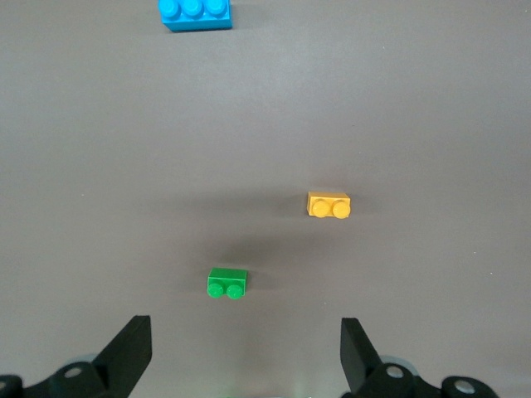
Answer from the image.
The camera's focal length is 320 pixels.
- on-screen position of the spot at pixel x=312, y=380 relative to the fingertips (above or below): below
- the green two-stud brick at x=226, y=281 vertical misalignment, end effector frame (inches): down: 4
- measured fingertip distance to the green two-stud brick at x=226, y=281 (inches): 15
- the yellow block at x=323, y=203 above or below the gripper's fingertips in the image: above
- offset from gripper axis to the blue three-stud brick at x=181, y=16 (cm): left: 11 and up: 29
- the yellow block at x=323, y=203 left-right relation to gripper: right
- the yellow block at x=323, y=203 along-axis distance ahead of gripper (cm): 33
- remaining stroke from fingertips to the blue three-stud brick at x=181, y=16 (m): 0.30
